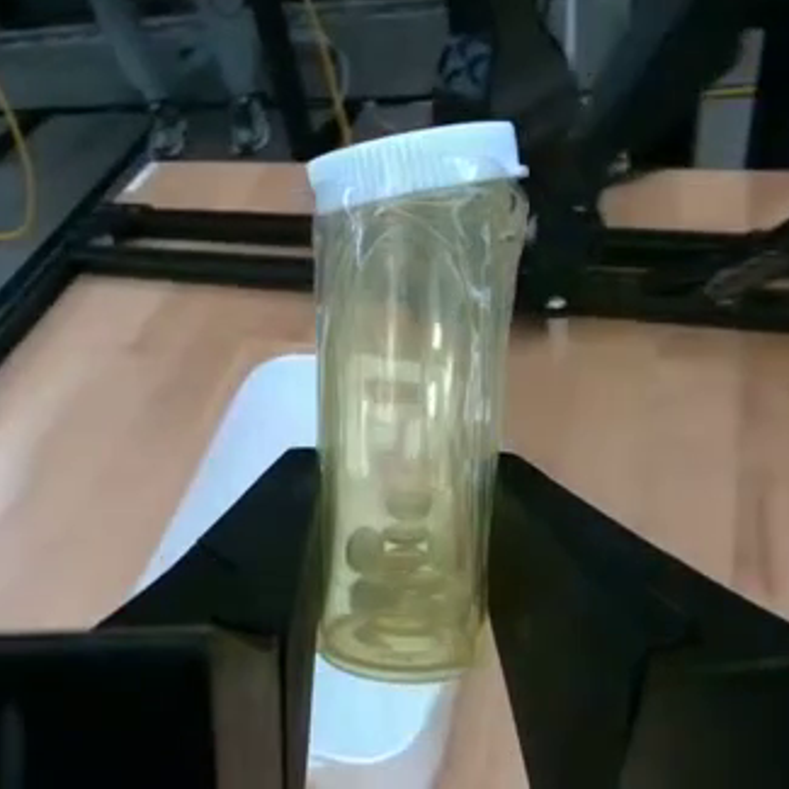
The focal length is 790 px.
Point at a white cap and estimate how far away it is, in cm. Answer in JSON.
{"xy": [450, 156], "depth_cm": 9.2}
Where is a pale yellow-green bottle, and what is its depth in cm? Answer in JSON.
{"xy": [418, 197], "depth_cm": 9.3}
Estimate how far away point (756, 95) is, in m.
1.268
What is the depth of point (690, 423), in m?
0.456
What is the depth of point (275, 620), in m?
0.062
